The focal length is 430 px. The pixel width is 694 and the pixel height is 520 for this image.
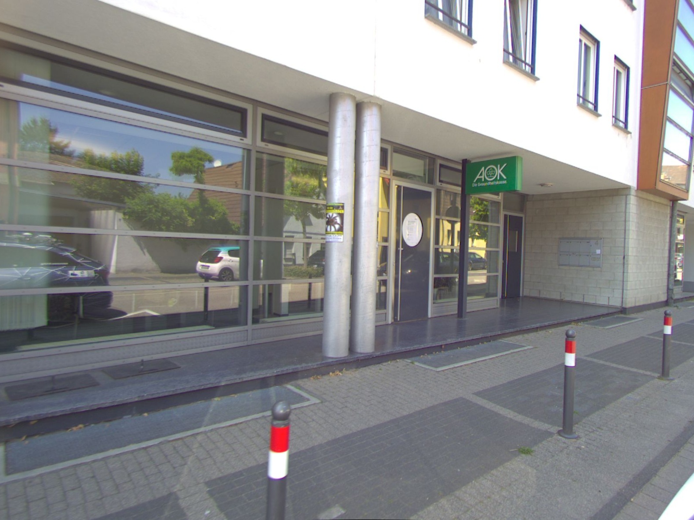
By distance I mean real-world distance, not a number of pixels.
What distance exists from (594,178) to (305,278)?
293 inches

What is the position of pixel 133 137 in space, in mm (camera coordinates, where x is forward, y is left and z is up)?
(6181, 2987, 1658)

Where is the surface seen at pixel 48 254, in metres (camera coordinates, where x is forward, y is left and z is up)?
(4.04, 2.70, 0.05)

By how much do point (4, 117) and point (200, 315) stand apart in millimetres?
4188

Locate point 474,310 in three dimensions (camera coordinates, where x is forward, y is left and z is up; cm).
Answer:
(863, -260, -99)

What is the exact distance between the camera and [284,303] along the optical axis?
9.25 meters

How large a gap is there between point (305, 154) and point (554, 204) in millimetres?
8443

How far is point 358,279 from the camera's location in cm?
506

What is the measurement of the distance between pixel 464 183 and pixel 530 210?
513 cm

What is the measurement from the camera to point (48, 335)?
18.8 ft

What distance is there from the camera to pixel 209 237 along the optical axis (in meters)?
4.86

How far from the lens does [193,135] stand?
15.5 feet

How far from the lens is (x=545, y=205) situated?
11.6 m

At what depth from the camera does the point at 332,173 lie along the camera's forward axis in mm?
4781

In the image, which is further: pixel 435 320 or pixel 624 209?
pixel 624 209

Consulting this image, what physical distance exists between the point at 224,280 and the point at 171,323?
1896 mm

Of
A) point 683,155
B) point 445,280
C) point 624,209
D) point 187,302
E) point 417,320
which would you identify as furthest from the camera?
point 683,155

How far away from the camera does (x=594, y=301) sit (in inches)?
417

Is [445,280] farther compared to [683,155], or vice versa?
[683,155]

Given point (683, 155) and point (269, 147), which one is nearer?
point (269, 147)

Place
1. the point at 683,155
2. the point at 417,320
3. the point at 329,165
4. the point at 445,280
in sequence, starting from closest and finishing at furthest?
the point at 329,165
the point at 417,320
the point at 445,280
the point at 683,155

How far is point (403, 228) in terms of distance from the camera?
23.6 feet

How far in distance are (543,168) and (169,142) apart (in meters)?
6.90
